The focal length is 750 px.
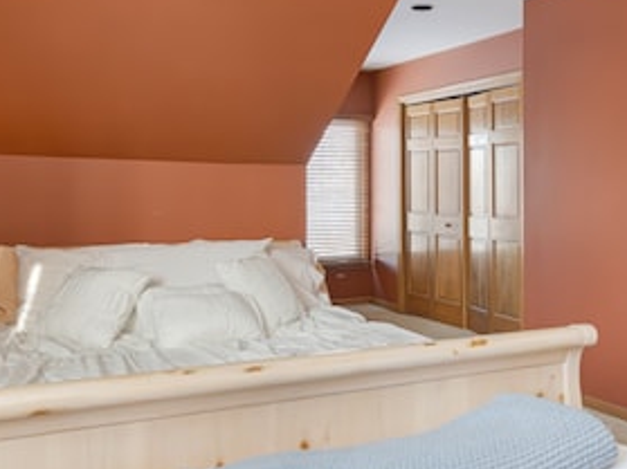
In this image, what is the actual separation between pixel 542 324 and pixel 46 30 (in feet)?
10.2

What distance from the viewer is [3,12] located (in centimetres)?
316

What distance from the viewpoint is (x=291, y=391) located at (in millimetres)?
1877

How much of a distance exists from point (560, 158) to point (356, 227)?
3122 millimetres

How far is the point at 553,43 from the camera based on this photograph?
13.9 ft

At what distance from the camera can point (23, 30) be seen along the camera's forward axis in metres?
3.28

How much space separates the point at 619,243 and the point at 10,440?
3.17 metres

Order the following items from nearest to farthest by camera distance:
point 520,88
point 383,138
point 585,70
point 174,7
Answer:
point 174,7 → point 585,70 → point 520,88 → point 383,138

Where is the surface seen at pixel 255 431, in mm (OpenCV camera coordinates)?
(-132, 472, 1865)

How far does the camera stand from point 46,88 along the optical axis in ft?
11.9

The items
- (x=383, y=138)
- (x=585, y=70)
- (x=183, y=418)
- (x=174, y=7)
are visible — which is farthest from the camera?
(x=383, y=138)

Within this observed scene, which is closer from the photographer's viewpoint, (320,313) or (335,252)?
(320,313)

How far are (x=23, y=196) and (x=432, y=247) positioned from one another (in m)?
3.47

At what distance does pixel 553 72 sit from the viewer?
13.9 ft

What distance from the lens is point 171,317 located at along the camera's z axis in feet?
10.5

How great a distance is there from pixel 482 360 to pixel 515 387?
0.17m

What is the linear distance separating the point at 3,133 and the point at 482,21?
3033 millimetres

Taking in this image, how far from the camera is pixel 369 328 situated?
3.20 metres

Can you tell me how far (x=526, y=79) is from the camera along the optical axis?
14.6 feet

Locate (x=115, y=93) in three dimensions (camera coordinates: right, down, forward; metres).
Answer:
(-0.93, -0.68, 3.72)

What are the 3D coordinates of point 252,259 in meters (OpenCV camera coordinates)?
(-0.28, 0.11, 3.71)

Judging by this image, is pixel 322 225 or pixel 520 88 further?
pixel 322 225

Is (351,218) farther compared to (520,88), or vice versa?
(351,218)
